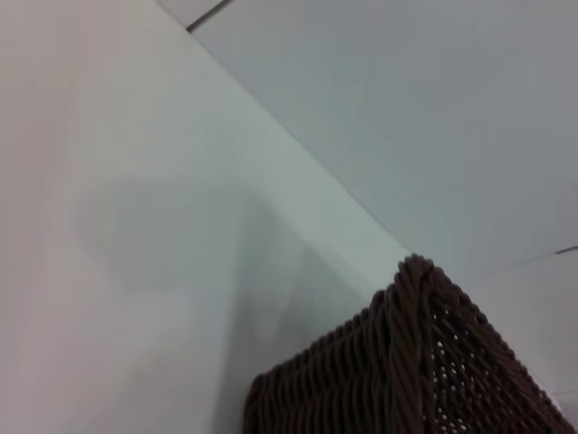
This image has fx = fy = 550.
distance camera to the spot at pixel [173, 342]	28.1cm
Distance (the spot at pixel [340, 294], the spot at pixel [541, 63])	21.5cm
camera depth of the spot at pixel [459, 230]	53.9cm
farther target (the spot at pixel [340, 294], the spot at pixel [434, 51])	The spot at pixel [340, 294]
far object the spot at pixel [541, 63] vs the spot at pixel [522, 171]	The spot at pixel [522, 171]
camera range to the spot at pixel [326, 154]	47.5cm
